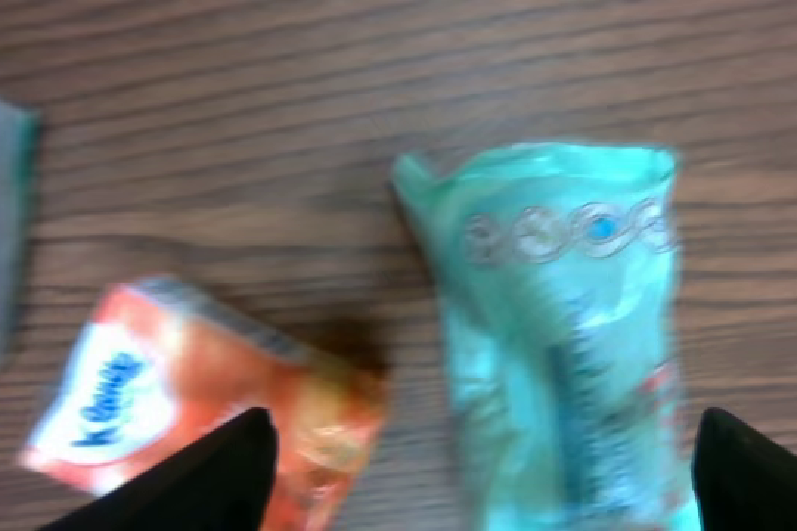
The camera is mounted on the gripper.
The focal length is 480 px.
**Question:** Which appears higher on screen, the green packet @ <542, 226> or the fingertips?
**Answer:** The green packet @ <542, 226> is higher in the image.

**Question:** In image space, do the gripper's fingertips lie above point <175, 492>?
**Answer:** Yes.

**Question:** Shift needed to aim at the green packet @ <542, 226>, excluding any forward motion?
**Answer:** Just 1.8 cm right and 3.2 cm up.

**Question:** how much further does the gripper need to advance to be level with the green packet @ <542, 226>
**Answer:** Something like 3.3 cm.

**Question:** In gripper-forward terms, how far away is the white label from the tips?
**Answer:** Around 1.7 cm to go.

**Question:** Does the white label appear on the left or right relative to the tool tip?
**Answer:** Confirmed: left.

